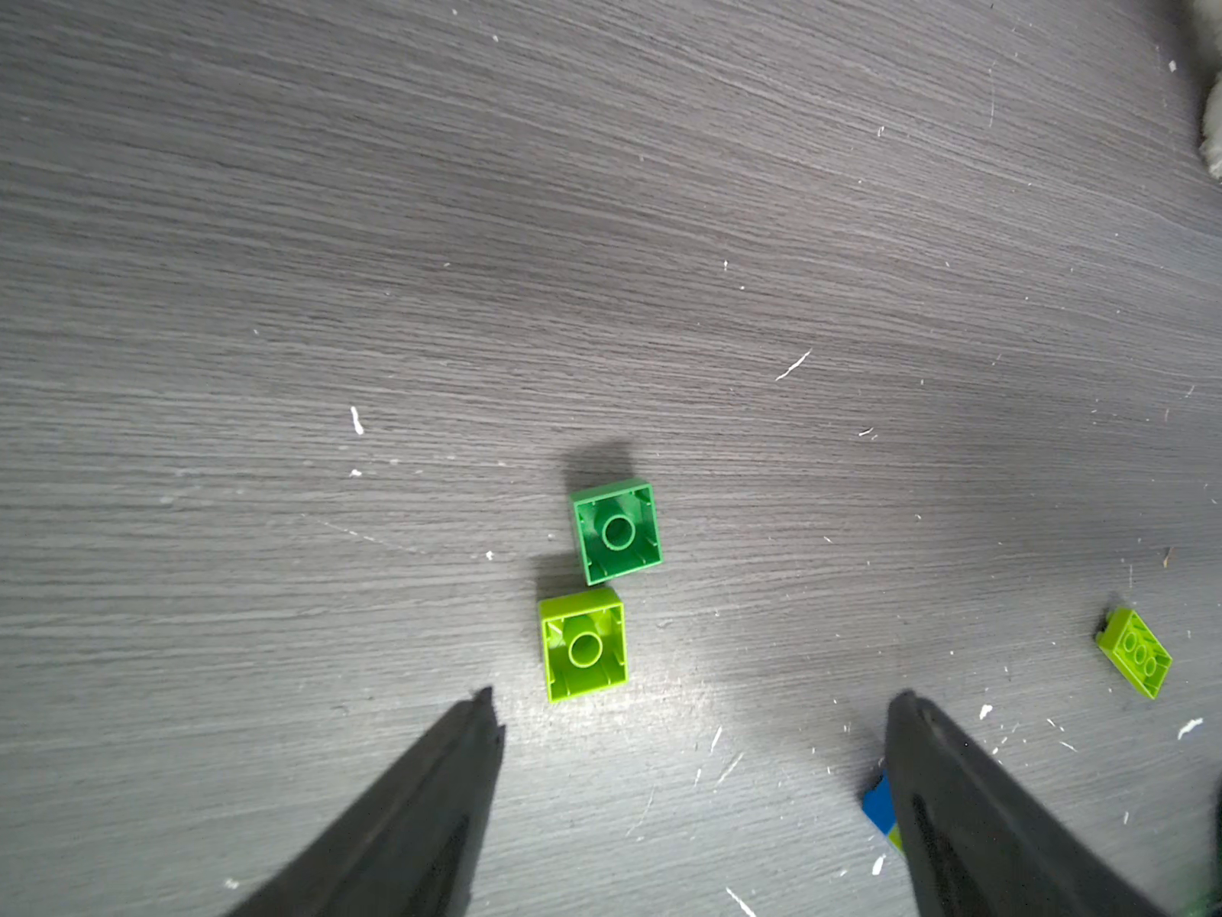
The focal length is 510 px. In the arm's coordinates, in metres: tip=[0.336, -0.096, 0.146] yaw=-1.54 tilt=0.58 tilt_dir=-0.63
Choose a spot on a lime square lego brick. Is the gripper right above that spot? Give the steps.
Lime square lego brick: pixel (585, 641)
Spot straight below the gripper: (566, 562)
Offset right in the picture: about 0.005 m
Offset up in the picture: about -0.028 m
Picture right, in the arm's axes = (cos(yaw), sin(yaw)) = (cos(-1.54), sin(-1.54)) = (0.031, -1.000)
Picture up, in the arm's axes = (-sin(yaw), cos(yaw)) = (1.000, 0.031)
Move = offset right * picture right + offset up * picture up = 0.005 * (0.031, -1.000) + (-0.028) * (1.000, 0.031) = (-0.028, -0.006) m
New position = tip + move = (0.336, -0.096) + (-0.028, -0.006) = (0.308, -0.102) m
Length of the move = sqrt((-0.028)^2 + (-0.006)^2) = 0.029 m
Lined up (within 0.02 m)? 0.029 >= 0.02, so no
